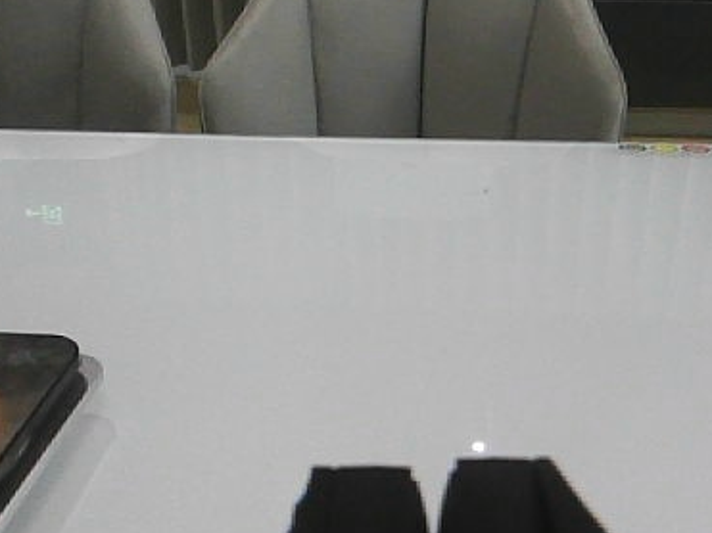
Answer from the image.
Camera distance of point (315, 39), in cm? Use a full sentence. In camera coordinates, point (315, 39) has a depth of 113.0 centimeters.
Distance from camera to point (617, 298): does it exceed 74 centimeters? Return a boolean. false
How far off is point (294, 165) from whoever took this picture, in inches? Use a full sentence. In this image, the depth of point (294, 165) is roughly 32.4 inches.
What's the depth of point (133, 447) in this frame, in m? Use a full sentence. The distance between the lens and point (133, 447) is 0.450 meters.
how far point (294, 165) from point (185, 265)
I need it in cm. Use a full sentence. In the real scene, point (294, 165) and point (185, 265) are separated by 21.3 centimeters, point to point.
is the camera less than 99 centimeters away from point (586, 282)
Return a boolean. true
